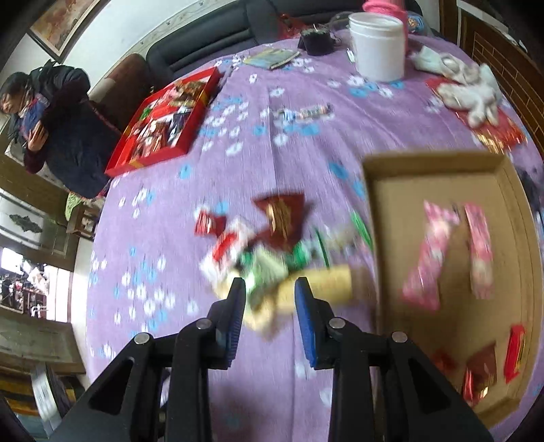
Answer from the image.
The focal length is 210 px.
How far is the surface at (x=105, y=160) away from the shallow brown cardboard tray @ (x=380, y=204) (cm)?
~105.1 cm
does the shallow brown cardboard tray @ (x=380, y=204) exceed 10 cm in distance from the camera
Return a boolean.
true
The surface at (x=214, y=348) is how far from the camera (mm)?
69 mm from the camera.
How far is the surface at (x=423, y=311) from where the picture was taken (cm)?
It's roughly 14.0 cm from the lens.
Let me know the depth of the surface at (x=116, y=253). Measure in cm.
Roughly 30.9 cm from the viewpoint.
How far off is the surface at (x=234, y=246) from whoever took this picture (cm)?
21.5 cm or so.
